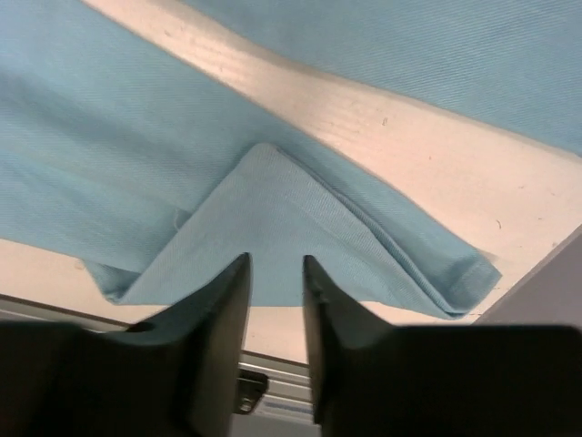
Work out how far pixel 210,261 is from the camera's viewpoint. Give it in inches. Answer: 10.1 inches
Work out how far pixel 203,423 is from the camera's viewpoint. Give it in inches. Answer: 3.0 inches
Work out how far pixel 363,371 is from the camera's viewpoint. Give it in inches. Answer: 1.6 inches
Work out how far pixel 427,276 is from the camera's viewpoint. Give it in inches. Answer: 10.4 inches
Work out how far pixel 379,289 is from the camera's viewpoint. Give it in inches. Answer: 10.6 inches
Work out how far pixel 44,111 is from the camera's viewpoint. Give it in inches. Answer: 7.5 inches
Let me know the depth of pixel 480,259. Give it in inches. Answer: 10.1 inches
